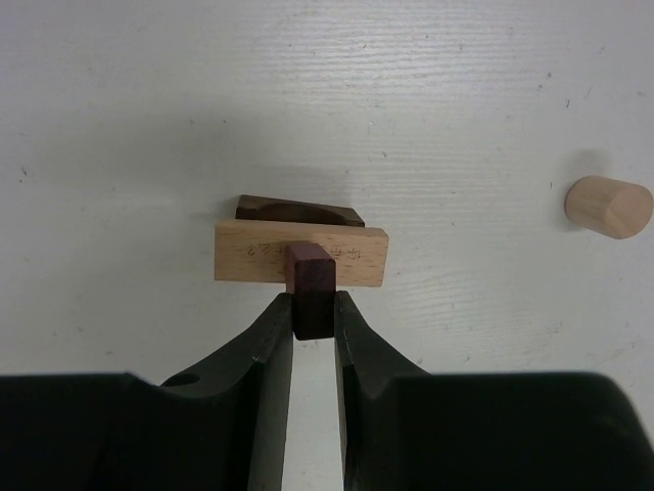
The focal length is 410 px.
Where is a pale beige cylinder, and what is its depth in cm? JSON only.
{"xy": [609, 207], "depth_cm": 20.4}
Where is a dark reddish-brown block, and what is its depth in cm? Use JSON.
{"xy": [310, 265], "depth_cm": 14.1}
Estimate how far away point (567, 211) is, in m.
0.23
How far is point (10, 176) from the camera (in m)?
0.19
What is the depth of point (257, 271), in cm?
17.4
